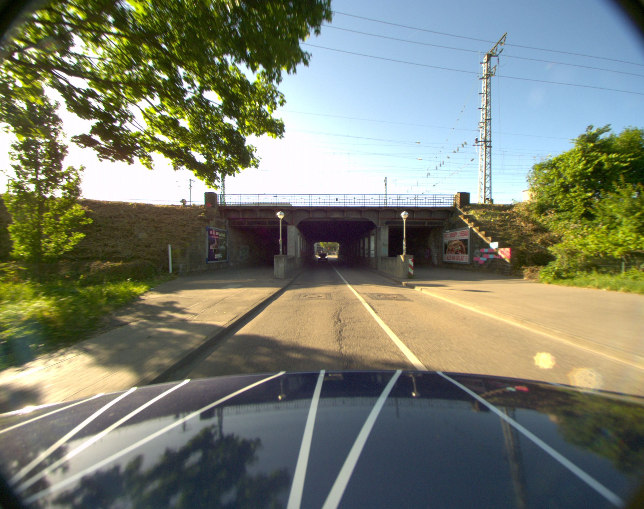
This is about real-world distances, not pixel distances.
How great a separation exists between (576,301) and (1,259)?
2351 centimetres

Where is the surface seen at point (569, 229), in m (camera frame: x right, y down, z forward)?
(15.36, -1.75, 14.12)

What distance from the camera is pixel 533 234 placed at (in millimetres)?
15095

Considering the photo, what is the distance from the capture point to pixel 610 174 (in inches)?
549

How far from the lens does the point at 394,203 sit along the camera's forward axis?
20.1 m

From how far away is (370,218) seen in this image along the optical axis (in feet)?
67.9

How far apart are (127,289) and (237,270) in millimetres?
11499

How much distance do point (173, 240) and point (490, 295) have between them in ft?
57.6

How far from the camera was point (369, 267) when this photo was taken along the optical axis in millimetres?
24251

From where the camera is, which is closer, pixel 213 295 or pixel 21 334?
pixel 21 334

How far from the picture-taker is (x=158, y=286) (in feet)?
33.7

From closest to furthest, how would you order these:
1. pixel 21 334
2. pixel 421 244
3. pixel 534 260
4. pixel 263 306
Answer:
pixel 21 334 < pixel 263 306 < pixel 534 260 < pixel 421 244

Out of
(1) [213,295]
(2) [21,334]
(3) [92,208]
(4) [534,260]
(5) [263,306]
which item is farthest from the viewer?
(3) [92,208]

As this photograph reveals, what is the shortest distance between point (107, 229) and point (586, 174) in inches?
1195

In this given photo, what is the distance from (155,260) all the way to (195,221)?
5083 millimetres

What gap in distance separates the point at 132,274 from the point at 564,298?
17.2 meters

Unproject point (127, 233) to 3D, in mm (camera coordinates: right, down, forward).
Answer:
(-12384, -1446, 14288)

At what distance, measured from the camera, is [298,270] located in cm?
2109

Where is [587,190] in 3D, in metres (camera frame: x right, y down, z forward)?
(16.95, -4.30, 14.51)

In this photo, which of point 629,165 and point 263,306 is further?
point 629,165

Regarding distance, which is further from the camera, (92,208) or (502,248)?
(92,208)

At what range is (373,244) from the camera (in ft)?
76.0

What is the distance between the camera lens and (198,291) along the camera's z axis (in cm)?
936
